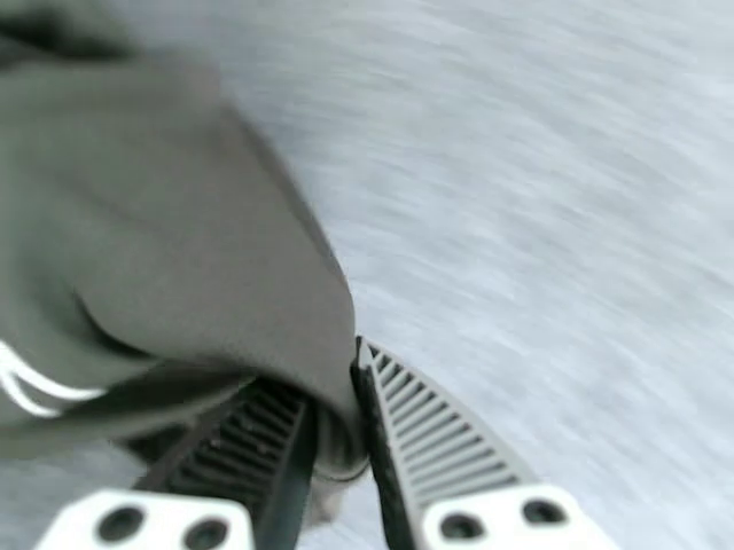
From the lens, pixel 297,182 is about 18 cm away.
From the lens, pixel 457,292 is about 18 cm away.
From the lens, pixel 677,401 is about 19 cm away.
From the lens, pixel 531,493 is about 8 cm away.
From the lens, pixel 458,256 is about 18 cm away.
From the lens, pixel 184,482 is about 8 cm away.
From the lens, pixel 165,485 is about 8 cm away.
A string stretched from pixel 297,182 to pixel 458,256 would measure 6 cm.
